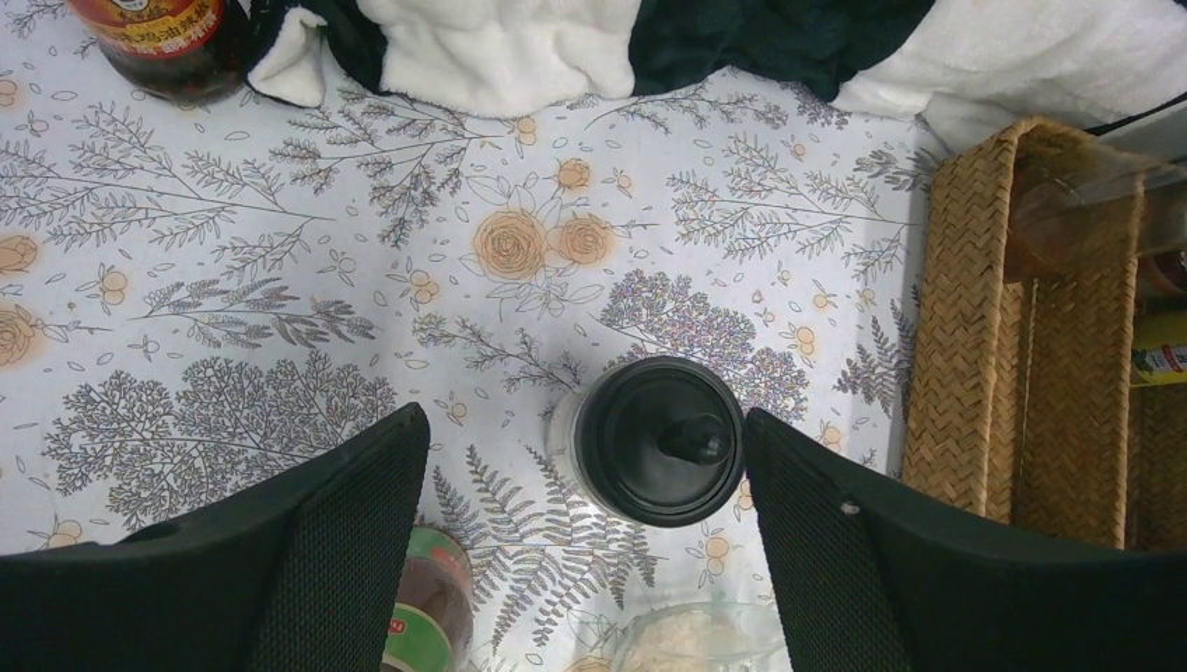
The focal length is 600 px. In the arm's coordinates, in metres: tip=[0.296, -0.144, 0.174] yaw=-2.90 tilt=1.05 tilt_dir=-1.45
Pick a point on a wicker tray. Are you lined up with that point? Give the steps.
Wicker tray: pixel (1053, 454)
Going straight down, the gripper lands at: (524, 432)
Error right in the picture ≈ 0.305 m
Error up in the picture ≈ -0.011 m
Picture right, in the arm's axes = (cos(yaw), sin(yaw)) = (cos(-2.90), sin(-2.90)) = (-0.971, -0.239)
Picture up, in the arm's axes = (-sin(yaw), cos(yaw)) = (0.239, -0.971)
Move = error right × picture right + error up × picture up = 0.305 × (-0.971, -0.239) + (-0.011) × (0.239, -0.971) = (-0.299, -0.062) m
Goal = tip + move = (0.296, -0.144) + (-0.299, -0.062) = (-0.003, -0.206) m
Length of the move = √((-0.299)² + (-0.062)²) = 0.305 m
Lined up (within 0.02 m)? 0.305 ≥ 0.02, so no
